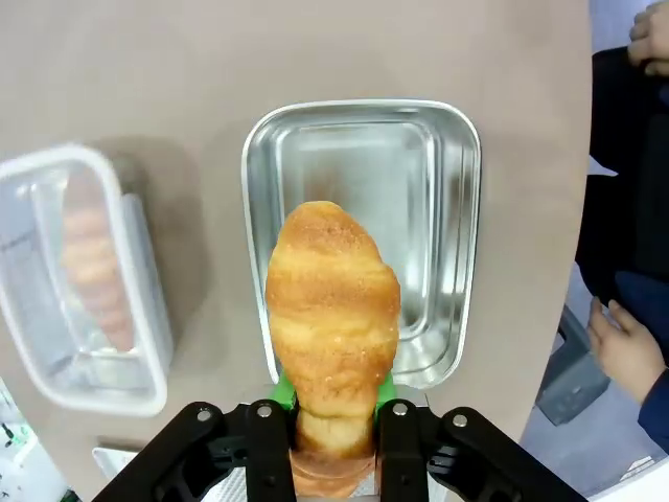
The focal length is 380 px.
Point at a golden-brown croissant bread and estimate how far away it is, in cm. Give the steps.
Location: (332, 293)
Edge pixels: (271, 330), (397, 330)
Apparent size = 397 - 271 = 126 px
True size ~ 3.9 cm
Distance from the camera = focal length * true size / apparent size = 380 * 3.9 / 126 = 11.8 cm
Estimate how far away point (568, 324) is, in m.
1.03
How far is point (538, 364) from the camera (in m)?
0.32
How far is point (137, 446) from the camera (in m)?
0.34
